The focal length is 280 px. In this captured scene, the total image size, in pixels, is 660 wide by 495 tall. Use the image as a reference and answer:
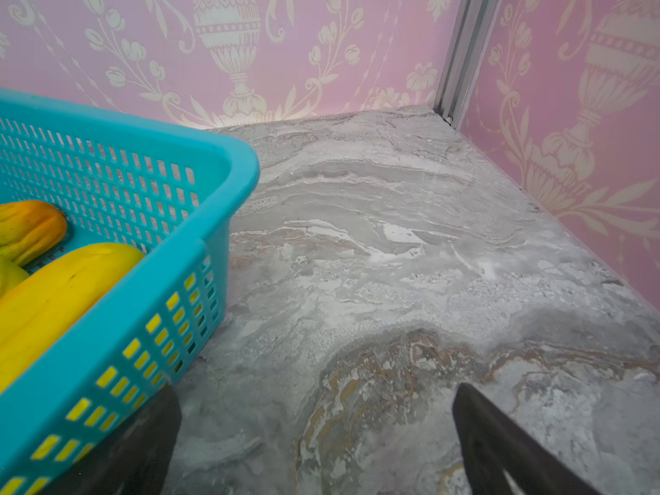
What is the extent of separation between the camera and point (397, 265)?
0.222m

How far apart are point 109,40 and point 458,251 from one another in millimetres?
455

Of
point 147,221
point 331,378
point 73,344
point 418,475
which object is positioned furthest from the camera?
point 147,221

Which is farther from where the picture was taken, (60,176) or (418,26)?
(418,26)

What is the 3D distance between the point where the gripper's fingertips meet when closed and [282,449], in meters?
0.068

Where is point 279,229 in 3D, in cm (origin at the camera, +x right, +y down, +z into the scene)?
(-4.6, -1.5, 24.6)

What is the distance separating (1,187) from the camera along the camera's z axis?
0.753 feet

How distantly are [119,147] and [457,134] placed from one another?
366 mm

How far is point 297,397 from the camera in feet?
0.516

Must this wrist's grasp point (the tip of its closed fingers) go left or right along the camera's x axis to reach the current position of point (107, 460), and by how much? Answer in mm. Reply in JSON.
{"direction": "left", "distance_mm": 45}

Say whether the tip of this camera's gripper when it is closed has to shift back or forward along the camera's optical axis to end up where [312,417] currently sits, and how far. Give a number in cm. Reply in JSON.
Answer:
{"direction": "forward", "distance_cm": 5.6}

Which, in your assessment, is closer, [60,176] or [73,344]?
[73,344]

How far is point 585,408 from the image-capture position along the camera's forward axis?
0.160 m

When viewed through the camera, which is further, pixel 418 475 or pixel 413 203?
pixel 413 203

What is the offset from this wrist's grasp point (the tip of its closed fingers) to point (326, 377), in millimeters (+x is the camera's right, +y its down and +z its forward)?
(4, 23, 70)

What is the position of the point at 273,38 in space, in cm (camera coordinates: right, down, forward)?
(-7.5, -25.8, 35.8)

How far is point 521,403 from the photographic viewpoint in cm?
16.1

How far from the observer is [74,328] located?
0.080 m

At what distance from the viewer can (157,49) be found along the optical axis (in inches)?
13.31

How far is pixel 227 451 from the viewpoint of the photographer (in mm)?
139

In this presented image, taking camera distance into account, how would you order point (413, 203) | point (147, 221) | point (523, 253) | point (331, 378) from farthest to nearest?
point (413, 203)
point (523, 253)
point (147, 221)
point (331, 378)

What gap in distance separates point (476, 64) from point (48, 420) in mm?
523

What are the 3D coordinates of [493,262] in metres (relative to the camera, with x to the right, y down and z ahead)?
(0.127, 0.011, 0.225)

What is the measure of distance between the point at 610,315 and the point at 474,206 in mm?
119

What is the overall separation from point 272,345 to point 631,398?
0.204 m

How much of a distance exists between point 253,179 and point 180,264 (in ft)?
0.170

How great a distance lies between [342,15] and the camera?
1.176ft
